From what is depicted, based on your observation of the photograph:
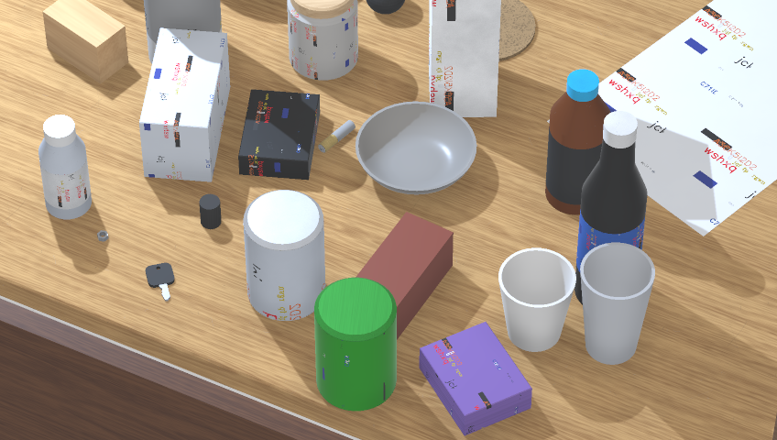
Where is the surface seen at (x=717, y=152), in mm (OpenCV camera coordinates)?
(325, -67, 2863)

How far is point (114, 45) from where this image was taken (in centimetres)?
290.9

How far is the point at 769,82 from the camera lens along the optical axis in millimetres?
2927

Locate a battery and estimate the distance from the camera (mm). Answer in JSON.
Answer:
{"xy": [336, 136], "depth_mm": 2865}

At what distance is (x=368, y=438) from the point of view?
8.725 ft

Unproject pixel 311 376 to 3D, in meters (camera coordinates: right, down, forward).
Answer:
(-0.072, 0.144, 2.680)

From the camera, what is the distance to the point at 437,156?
2.855 metres

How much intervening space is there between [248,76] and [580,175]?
37.9 centimetres

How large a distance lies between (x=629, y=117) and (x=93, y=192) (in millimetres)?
565

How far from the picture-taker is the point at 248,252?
2672 millimetres

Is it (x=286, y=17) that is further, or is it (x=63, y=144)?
(x=286, y=17)

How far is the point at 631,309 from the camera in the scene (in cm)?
261.8

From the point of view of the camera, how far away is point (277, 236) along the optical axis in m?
2.647

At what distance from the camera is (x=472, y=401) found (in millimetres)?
2621

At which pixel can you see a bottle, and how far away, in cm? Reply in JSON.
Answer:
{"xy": [574, 140], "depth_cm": 273.1}

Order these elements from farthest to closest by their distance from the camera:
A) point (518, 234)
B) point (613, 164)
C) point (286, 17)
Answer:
point (286, 17)
point (518, 234)
point (613, 164)

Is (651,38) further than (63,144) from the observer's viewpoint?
Yes

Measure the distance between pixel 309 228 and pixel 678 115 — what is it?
451mm

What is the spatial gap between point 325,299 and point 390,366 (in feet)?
0.294
